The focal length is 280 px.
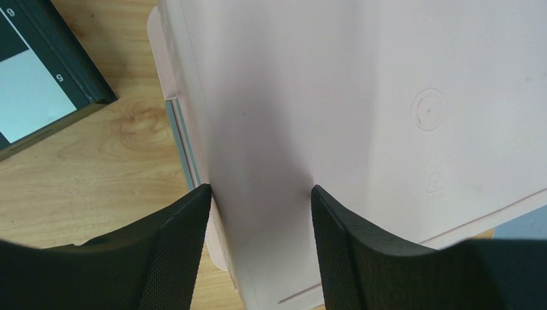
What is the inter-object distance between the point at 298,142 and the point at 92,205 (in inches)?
6.07

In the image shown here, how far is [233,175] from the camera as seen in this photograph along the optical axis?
5.22 inches

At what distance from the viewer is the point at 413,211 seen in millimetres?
170

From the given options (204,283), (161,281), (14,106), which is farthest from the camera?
(204,283)

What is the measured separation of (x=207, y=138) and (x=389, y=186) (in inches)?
4.22

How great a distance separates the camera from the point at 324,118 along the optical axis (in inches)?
5.60

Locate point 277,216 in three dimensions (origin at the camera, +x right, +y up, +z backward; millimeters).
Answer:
(3, -32, -143)

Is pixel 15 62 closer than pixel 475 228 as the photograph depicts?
Yes

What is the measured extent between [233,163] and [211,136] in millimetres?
16

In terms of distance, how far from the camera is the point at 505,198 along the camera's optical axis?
19.2 cm

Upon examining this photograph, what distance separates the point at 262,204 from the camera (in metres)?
0.139

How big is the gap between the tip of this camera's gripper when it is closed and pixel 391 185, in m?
0.078

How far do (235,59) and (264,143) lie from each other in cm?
4.1

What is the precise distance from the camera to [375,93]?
5.87 inches

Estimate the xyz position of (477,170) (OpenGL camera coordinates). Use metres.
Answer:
(0.135, -0.011, -0.181)

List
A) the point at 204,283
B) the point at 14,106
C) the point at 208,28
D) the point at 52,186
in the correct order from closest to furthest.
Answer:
the point at 208,28
the point at 14,106
the point at 52,186
the point at 204,283

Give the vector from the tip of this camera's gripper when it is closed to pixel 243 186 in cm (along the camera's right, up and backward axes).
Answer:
(-0.7, 0.3, 1.4)

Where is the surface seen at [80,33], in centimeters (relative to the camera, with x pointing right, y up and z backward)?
(-12.2, 7.6, -17.6)

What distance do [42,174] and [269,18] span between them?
0.177 meters

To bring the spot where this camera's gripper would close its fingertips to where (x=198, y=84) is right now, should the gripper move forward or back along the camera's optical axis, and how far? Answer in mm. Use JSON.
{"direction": "back", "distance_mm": 27}

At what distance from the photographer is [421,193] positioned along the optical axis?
169 mm

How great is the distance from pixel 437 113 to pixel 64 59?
0.210 m

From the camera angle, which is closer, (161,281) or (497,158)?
(161,281)

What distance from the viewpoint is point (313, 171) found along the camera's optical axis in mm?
145

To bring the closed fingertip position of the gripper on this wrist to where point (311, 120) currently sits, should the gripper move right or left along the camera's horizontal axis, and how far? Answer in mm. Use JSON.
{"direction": "right", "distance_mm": 27}

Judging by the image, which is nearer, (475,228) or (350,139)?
(350,139)

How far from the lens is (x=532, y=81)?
0.184 m
